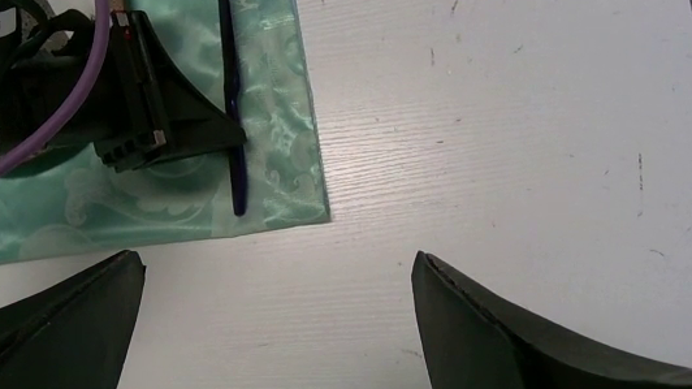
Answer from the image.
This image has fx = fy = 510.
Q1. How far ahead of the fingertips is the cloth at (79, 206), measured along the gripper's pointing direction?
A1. About 19.4 cm, forward only.

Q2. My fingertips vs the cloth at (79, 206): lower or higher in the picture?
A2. The fingertips are lower in the picture.

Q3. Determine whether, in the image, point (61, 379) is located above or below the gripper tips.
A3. Point (61, 379) appears below the gripper tips in the image.

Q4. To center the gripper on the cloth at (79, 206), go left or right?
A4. Left, I think.

